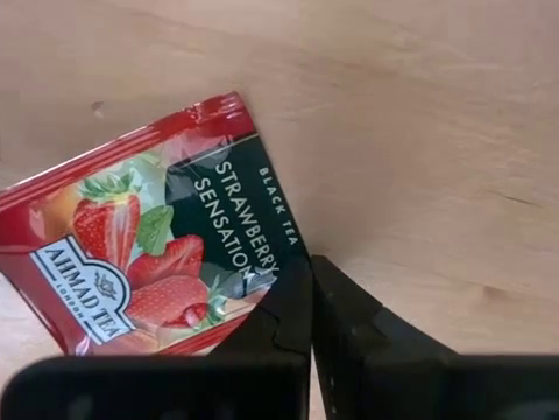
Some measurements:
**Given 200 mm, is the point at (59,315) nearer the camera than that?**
Yes

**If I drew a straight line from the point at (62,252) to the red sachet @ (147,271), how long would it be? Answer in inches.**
0.9 in

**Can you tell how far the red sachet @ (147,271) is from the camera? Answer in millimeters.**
101 mm

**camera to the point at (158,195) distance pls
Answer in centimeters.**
9.5 cm

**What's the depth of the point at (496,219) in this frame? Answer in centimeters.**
9.2 cm

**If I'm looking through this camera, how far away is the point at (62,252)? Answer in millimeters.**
99 mm

